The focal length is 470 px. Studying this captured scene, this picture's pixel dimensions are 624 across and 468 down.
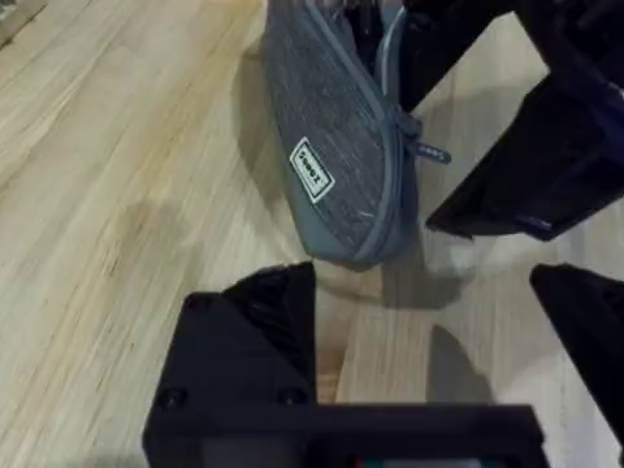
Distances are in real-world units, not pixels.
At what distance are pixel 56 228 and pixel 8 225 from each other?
0.03 meters

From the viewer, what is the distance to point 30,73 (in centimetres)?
33.9

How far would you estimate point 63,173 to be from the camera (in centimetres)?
30.6

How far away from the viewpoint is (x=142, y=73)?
1.170ft

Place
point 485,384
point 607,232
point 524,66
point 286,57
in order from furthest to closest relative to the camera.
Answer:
1. point 524,66
2. point 607,232
3. point 286,57
4. point 485,384

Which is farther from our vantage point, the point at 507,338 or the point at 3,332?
the point at 507,338

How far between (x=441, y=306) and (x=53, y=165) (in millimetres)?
266

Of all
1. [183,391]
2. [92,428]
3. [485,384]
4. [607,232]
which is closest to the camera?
[183,391]

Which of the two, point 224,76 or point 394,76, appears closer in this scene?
point 394,76

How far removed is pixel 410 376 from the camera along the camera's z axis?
28.0 centimetres

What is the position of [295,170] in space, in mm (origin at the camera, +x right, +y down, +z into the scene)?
(-10, -40, 301)

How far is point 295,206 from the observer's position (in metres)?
0.31

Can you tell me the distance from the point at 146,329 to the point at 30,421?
0.07 meters

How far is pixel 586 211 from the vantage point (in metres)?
0.21

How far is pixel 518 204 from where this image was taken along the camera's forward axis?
0.20 meters

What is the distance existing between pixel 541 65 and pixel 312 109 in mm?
283

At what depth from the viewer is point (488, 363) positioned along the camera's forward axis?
0.960 ft

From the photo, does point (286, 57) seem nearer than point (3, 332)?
No

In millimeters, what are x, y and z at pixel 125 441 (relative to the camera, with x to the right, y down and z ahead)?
(-94, 105, 239)

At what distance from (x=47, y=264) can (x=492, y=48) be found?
411 millimetres

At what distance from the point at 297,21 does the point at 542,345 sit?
255 mm

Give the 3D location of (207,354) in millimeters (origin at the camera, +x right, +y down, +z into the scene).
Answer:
(-25, 28, 112)

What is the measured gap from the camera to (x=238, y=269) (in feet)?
0.97
